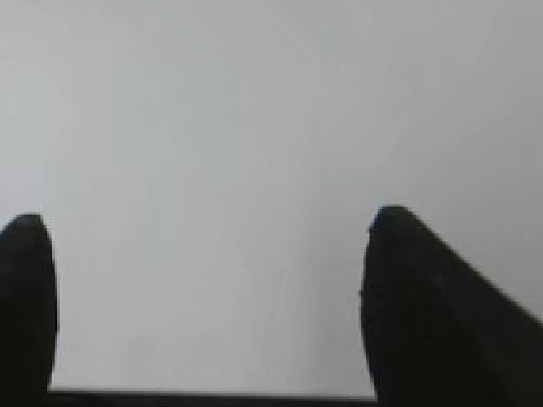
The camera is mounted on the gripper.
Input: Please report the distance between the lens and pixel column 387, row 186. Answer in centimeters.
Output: 33.6 cm
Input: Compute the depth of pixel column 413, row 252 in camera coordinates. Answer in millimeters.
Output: 105 mm
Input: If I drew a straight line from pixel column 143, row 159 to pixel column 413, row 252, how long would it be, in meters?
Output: 0.237 m
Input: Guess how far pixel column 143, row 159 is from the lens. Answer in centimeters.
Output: 33.0 cm
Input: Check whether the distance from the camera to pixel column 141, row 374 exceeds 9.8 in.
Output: Yes
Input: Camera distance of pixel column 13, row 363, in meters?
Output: 0.098 m
